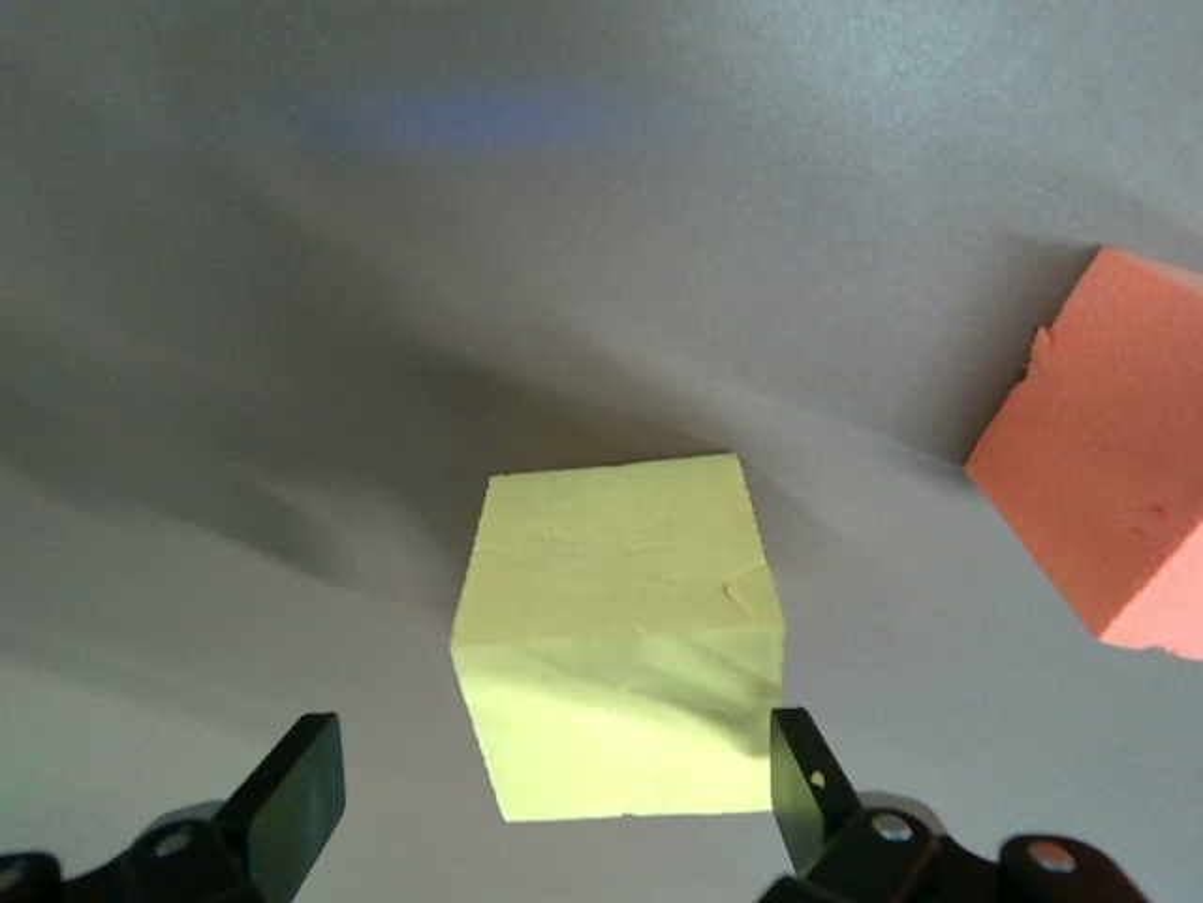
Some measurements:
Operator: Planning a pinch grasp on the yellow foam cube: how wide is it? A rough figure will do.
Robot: Something like 6 centimeters.
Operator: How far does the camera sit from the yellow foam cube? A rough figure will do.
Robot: Looks like 13 centimeters.
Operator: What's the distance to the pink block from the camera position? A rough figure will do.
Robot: Roughly 13 centimeters.
